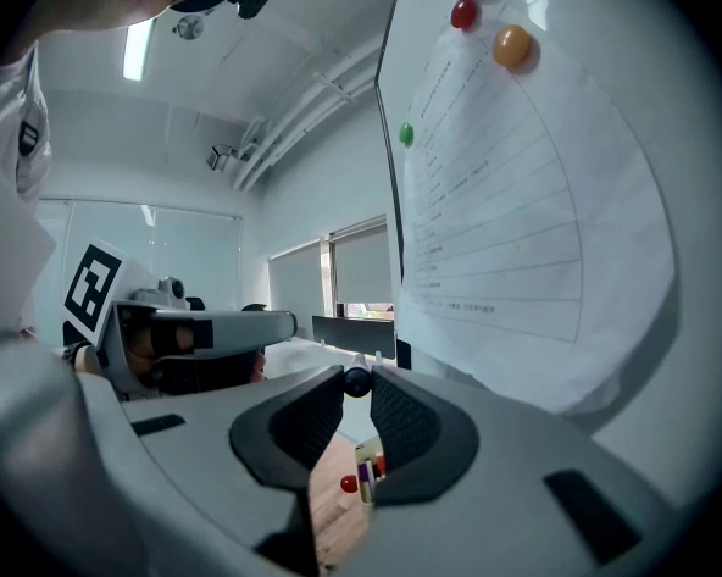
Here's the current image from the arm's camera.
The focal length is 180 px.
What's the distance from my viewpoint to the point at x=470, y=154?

10.6 centimetres.

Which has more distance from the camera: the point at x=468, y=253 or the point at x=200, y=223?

The point at x=200, y=223.

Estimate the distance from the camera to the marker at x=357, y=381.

10.1 centimetres.

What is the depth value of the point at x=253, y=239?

236.2 centimetres.

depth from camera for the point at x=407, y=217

21.5 centimetres.

